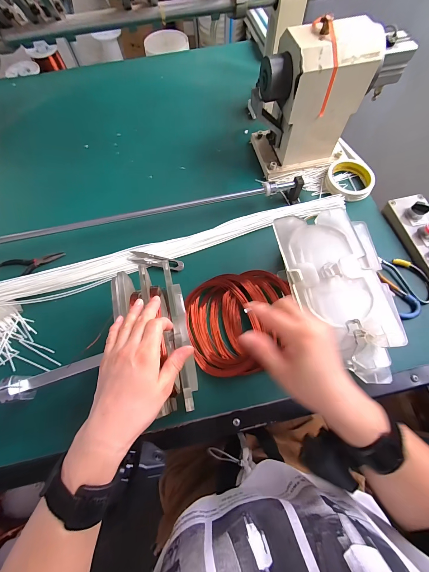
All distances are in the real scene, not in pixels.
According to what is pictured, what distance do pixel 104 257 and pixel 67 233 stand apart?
0.101 meters

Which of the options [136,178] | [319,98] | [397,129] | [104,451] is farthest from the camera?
[397,129]

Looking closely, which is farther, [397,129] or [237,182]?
[397,129]

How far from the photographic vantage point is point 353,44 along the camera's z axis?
0.379 meters

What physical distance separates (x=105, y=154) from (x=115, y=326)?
0.493m

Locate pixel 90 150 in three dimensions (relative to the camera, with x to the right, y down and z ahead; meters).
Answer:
(-0.298, -0.326, 0.598)

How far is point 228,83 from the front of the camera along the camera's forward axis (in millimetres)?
692

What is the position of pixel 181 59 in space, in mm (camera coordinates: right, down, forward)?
(-105, -721, 786)

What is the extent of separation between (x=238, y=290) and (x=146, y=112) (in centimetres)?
58.2

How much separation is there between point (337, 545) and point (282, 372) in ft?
0.420

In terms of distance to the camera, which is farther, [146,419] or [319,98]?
[319,98]

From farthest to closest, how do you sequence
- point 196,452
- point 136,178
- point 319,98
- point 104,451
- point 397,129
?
point 397,129 → point 136,178 → point 196,452 → point 319,98 → point 104,451

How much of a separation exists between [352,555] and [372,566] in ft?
0.041

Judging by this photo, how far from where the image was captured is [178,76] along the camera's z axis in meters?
0.740

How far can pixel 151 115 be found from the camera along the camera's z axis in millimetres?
654

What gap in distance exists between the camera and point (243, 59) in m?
0.732

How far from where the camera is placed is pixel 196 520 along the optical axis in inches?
10.21

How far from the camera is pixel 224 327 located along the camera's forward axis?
41.7 centimetres

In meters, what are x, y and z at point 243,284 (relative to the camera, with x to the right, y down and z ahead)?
(0.048, -0.003, 0.414)

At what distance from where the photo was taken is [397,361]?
0.396 metres

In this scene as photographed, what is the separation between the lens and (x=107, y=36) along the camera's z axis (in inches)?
74.89

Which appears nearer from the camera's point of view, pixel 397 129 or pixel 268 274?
pixel 268 274

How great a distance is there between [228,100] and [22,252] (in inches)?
24.53
